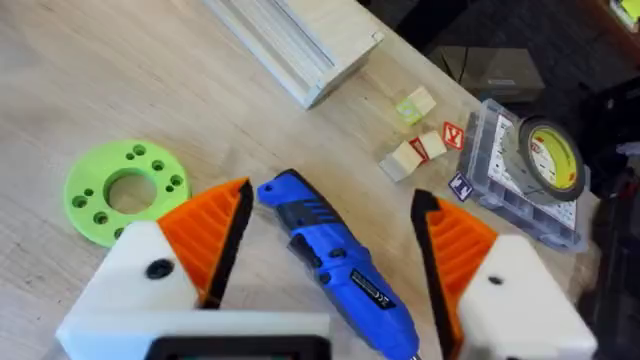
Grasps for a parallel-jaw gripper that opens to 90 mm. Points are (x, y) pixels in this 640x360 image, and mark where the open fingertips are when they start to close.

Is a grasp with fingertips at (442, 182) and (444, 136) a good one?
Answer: No

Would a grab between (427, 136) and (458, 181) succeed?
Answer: No

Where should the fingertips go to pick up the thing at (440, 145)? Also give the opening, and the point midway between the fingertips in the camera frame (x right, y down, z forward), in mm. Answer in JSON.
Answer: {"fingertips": [[409, 132], [429, 170]], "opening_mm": 51, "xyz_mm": [113, -28, 434]}

